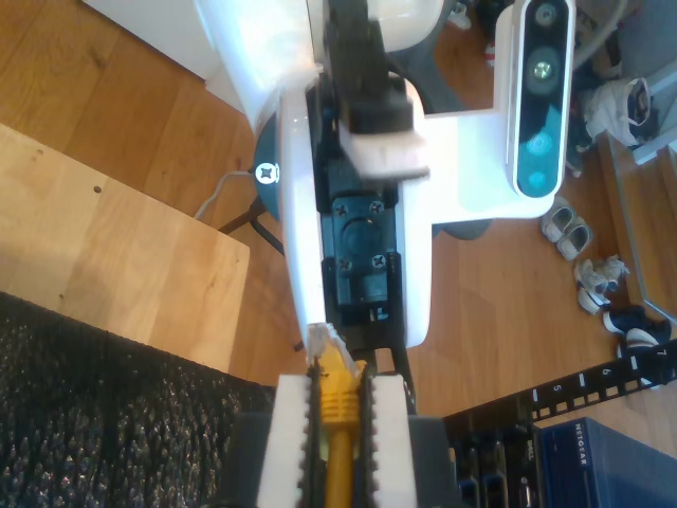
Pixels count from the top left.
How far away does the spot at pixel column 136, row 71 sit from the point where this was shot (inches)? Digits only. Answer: 70.9
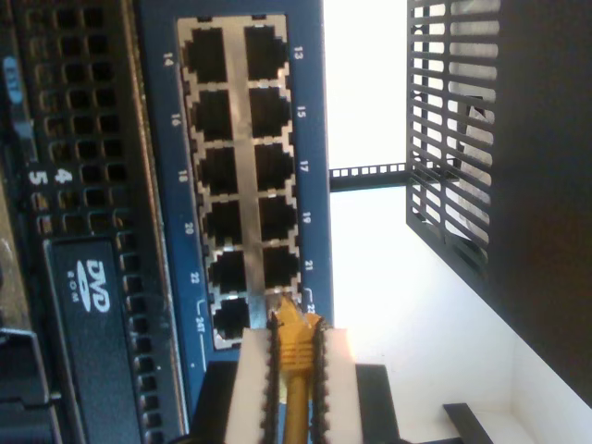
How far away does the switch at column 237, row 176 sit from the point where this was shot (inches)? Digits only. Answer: 5.7
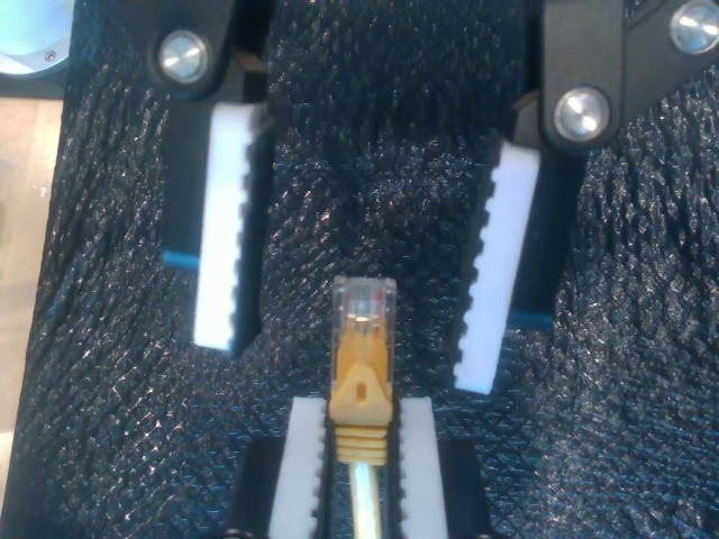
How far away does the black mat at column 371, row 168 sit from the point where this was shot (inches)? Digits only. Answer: 15.0
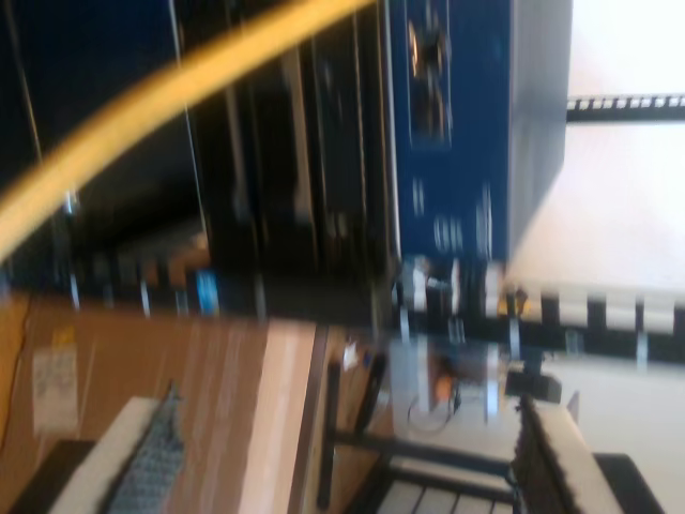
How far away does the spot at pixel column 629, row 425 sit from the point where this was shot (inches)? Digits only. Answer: 68.0
